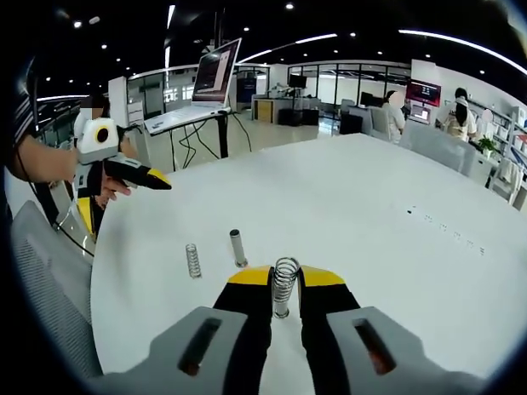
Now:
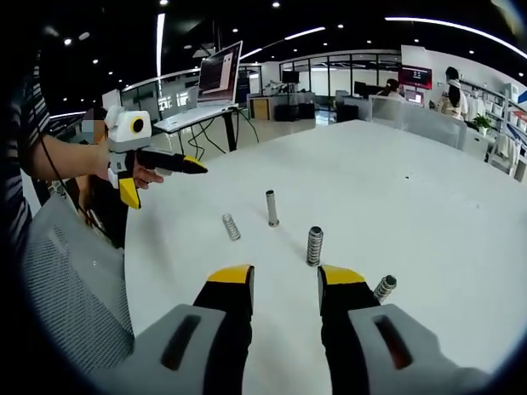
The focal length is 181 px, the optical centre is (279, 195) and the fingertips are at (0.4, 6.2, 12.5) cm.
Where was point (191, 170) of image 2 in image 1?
[155, 186]
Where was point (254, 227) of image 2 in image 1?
[219, 265]
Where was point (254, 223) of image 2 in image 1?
[220, 259]
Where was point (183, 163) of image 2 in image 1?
[147, 178]
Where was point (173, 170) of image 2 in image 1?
[137, 184]
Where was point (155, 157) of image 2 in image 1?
[121, 169]
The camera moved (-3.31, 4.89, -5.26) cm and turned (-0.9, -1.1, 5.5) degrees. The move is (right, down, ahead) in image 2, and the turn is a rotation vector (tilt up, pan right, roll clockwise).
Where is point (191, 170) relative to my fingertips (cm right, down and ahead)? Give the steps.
In image 1: (155, 186)
Lens distortion: too large to triangulate
Depth ~ 27.6 cm
Right of the camera ~ -14.7 cm
Down from the camera ~ -4.1 cm
From the fingertips = (right, down, depth) - fingertips = (-14.7, -4.1, 27.6) - (0.4, 6.2, 12.5) = (-15.1, -10.3, 15.1) cm
Between the fingers? no
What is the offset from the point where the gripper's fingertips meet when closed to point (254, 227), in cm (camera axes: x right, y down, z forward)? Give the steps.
In image 1: (219, 265)
Lens distortion: too large to triangulate
Depth ~ 28.5 cm
Right of the camera ~ -3.9 cm
Down from the camera ~ 5.2 cm
From the fingertips = (right, down, depth) - fingertips = (-3.9, 5.2, 28.5) - (0.4, 6.2, 12.5) = (-4.3, -1.0, 16.0) cm
Between the fingers? no
